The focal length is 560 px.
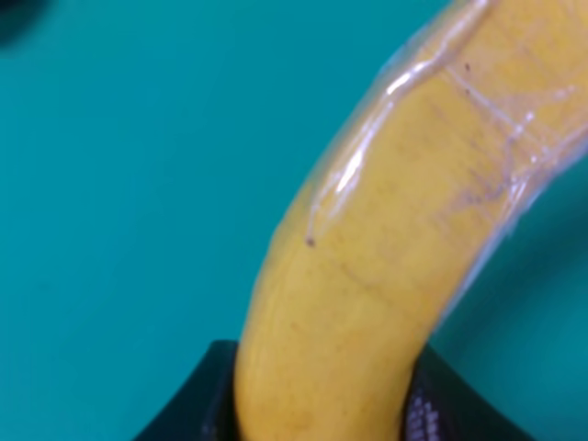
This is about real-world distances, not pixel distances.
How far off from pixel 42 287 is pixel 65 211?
37 mm

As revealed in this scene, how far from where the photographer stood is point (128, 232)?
0.256m

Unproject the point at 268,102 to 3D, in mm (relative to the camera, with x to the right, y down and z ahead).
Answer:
(-12, -53, 249)

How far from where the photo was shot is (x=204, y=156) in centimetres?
25.2

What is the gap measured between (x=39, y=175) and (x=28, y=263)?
41 millimetres

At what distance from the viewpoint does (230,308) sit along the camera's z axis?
26.1 cm

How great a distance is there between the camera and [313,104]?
24.9cm

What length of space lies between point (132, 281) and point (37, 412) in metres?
0.077

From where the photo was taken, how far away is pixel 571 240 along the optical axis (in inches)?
10.13

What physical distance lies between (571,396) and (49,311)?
0.812 ft

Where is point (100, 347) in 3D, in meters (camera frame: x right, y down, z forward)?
(-0.091, 0.059, 0.262)

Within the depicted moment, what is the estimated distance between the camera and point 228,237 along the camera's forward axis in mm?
257

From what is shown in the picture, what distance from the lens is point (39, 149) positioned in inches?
9.85

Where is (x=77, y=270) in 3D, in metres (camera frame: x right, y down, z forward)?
(-0.100, 0.023, 0.257)

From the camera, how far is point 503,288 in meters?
0.260

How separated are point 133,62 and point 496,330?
8.05 inches

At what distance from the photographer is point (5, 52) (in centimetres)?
24.4

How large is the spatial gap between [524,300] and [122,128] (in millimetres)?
199
